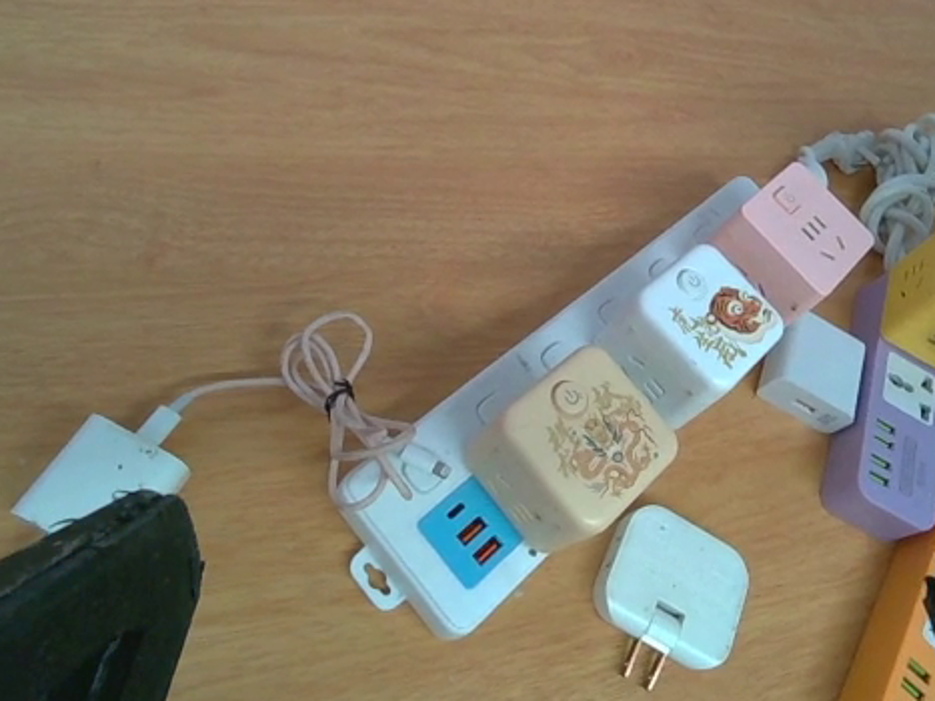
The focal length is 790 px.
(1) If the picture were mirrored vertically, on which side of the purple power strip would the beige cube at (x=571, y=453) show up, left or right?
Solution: left
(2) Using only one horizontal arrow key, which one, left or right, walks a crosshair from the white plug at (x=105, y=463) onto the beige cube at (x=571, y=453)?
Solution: right
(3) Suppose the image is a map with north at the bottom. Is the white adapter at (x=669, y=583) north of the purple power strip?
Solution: yes
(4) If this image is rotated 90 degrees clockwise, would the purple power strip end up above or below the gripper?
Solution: below
